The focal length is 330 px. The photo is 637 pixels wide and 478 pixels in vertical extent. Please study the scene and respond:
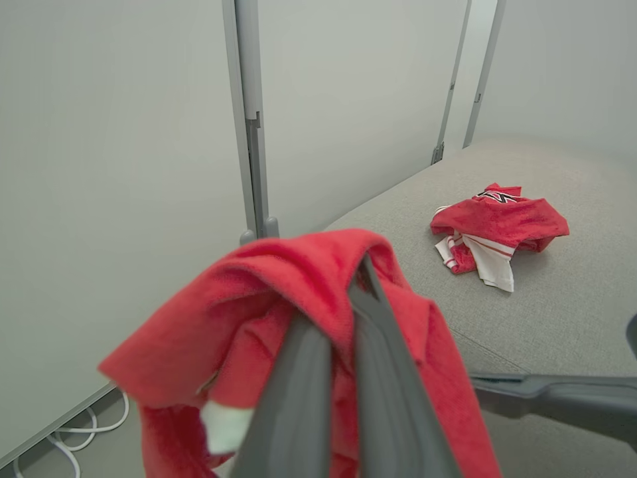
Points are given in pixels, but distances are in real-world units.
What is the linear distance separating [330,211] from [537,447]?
2.571ft

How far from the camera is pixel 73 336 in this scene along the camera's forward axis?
555mm

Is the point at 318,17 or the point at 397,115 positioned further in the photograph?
the point at 397,115

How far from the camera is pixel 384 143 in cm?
112.4

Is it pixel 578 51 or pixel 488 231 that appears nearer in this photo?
pixel 488 231

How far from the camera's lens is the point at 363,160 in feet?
3.48

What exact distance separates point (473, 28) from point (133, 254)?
142.8 cm

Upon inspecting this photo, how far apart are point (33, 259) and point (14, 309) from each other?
0.246 ft

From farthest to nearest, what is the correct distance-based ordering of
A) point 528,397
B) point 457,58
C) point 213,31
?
point 457,58
point 213,31
point 528,397

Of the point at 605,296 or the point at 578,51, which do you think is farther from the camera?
the point at 578,51

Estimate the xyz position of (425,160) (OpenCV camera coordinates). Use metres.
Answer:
(0.507, -0.372, 1.483)

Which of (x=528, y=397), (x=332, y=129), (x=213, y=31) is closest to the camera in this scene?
(x=528, y=397)

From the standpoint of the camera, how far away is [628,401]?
0.09m

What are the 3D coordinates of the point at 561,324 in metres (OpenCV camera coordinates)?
(0.299, 0.106, 0.372)

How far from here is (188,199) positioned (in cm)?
62.9

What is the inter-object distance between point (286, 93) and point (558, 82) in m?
1.05

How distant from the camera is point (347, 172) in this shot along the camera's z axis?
39.91 inches

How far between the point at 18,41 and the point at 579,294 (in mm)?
766

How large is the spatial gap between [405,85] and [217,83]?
733mm

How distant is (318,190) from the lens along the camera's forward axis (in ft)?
3.07

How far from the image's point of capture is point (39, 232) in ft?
1.53

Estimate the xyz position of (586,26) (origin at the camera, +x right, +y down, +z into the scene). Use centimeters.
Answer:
(89.9, -71.8, 95.1)

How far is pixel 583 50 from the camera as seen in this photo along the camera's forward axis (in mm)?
983
